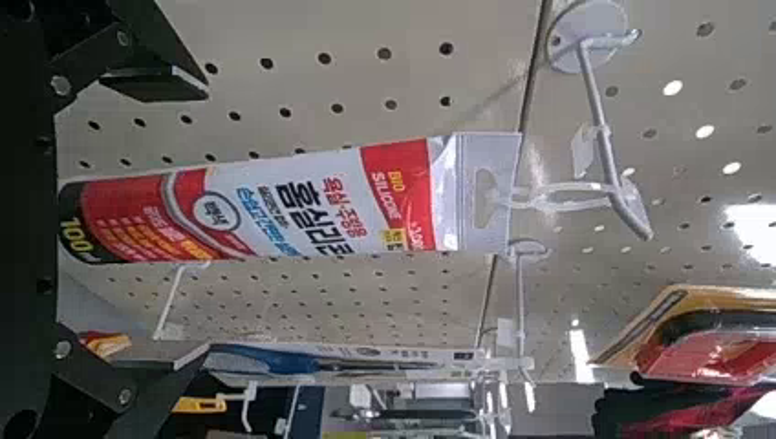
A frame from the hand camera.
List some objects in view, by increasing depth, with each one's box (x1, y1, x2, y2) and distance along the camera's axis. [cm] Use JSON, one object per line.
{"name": "red yellow packaged item", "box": [59, 134, 522, 263], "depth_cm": 12.4}
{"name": "white metal display hook", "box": [501, 0, 653, 240], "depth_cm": 17.3}
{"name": "red yellow packaged item", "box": [591, 285, 776, 386], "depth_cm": 21.3}
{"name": "white metal display hook", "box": [509, 240, 549, 386], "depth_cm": 30.9}
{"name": "yellow tool", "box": [172, 397, 227, 413], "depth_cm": 43.9}

